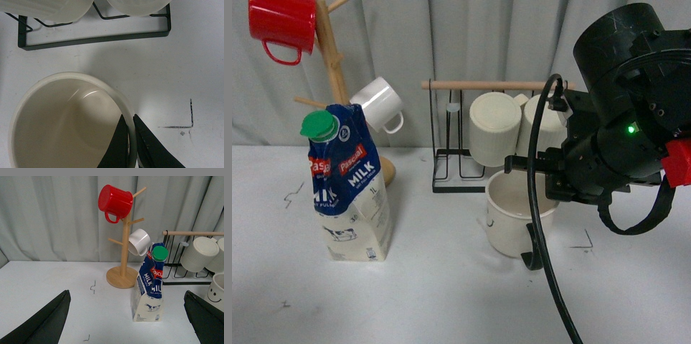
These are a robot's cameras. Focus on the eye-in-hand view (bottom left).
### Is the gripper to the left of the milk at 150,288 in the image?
Yes.

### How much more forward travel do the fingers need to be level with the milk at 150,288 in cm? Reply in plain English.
Roughly 16.0 cm.

